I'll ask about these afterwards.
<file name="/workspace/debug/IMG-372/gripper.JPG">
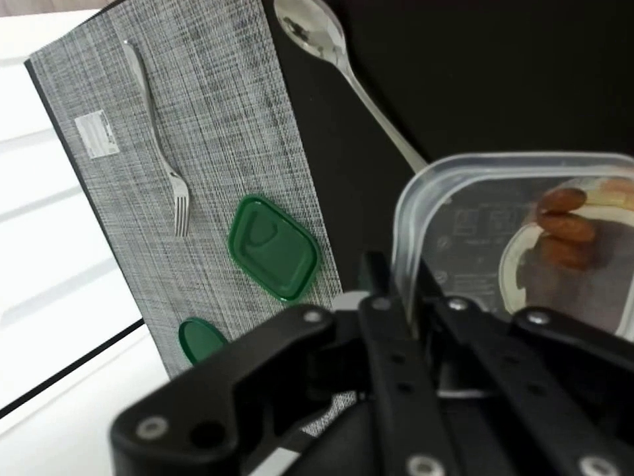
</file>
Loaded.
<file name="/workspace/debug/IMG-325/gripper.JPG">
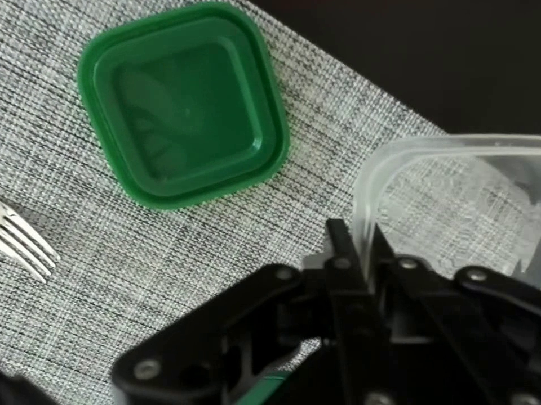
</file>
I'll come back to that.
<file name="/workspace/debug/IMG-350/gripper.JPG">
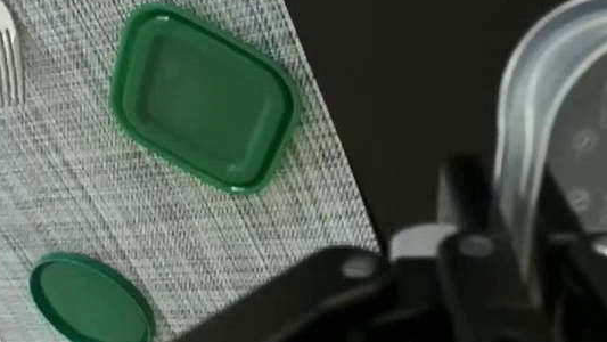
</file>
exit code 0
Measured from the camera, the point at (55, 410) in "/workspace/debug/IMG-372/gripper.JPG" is 34.3 inches away.
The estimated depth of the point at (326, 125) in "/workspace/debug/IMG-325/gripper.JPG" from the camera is 8.7 inches.
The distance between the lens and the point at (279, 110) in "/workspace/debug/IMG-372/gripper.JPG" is 14.3 inches.
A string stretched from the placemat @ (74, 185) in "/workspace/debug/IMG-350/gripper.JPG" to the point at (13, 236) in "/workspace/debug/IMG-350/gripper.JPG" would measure 3.1 inches.
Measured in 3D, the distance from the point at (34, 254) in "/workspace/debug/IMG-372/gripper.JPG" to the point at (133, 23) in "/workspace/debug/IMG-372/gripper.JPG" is 30.0 inches.
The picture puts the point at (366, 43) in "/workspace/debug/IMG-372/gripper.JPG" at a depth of 12.0 inches.
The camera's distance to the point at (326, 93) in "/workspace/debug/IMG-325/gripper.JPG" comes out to 8.5 inches.
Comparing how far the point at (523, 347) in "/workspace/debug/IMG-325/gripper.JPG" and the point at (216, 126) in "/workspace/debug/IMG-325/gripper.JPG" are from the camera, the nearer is the point at (523, 347) in "/workspace/debug/IMG-325/gripper.JPG".
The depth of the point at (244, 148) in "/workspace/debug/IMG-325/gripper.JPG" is 8.5 inches.
